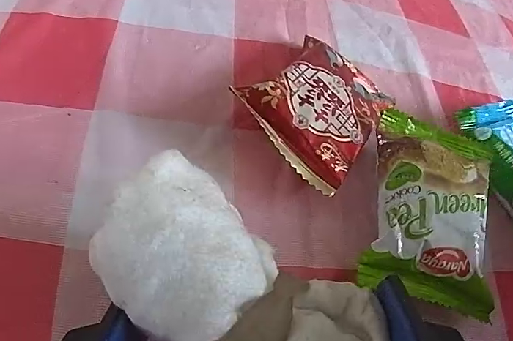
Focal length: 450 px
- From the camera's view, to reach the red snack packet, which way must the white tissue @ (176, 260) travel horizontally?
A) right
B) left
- A)
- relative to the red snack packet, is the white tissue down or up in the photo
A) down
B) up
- A)
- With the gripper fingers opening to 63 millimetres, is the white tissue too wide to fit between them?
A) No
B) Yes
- A)
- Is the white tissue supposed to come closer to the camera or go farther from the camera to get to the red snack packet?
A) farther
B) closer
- A)
